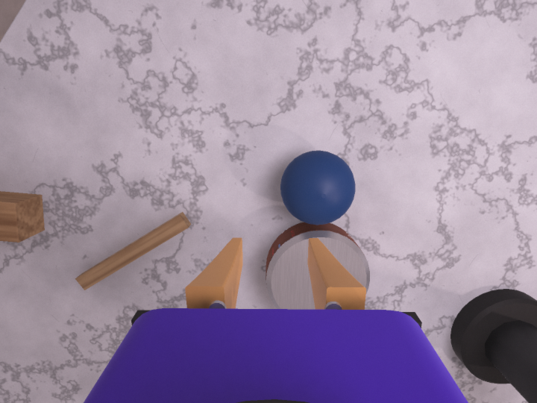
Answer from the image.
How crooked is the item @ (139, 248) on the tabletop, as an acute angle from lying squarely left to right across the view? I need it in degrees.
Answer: 31
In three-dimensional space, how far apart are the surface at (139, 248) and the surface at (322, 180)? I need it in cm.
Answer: 16.8
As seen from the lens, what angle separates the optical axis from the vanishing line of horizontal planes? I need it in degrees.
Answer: 76
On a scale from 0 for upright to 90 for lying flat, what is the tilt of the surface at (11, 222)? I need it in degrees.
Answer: 89
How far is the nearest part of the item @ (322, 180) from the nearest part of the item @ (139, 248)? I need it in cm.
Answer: 8.5
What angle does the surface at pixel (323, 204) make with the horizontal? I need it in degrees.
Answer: 13
